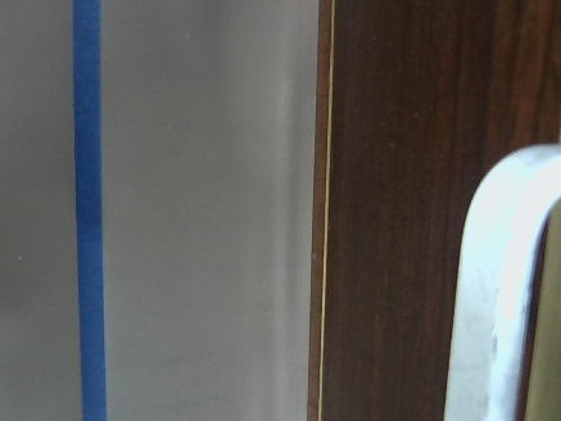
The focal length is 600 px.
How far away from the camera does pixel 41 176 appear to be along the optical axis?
0.223m

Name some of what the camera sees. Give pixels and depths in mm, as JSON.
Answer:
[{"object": "drawer", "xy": [398, 216], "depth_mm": 223}]

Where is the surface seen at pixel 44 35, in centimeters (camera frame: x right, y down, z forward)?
(-8.7, -6.4, 21.7)

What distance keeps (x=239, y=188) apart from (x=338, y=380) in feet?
0.318

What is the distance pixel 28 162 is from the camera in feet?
0.722

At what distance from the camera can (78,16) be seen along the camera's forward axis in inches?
8.71

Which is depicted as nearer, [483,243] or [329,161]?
[483,243]

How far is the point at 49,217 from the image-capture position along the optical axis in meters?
0.226

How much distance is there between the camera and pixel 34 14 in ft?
0.703

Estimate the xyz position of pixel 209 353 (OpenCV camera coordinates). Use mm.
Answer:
(-32, 64, 262)

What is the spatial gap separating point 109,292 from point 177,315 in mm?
32

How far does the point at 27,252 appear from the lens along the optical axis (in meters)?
0.224

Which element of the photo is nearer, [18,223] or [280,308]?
[18,223]

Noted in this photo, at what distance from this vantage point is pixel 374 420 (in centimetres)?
24.5

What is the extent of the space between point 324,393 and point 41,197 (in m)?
0.154

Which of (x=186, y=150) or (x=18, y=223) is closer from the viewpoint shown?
(x=18, y=223)

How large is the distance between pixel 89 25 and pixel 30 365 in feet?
0.443

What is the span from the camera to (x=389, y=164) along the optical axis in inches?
8.89
